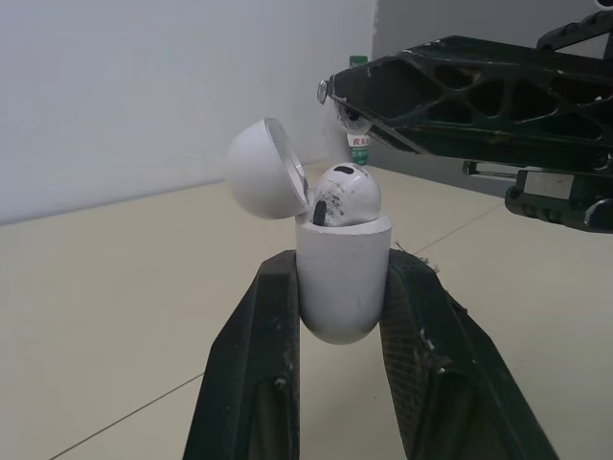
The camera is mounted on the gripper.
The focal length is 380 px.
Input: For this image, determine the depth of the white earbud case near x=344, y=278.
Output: 7.6 cm
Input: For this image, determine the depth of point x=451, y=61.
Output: 7.3 cm
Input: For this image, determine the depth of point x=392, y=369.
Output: 7.5 cm
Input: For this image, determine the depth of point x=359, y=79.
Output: 7.5 cm
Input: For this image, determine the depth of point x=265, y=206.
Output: 7.6 cm
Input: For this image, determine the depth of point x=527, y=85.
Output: 7.6 cm
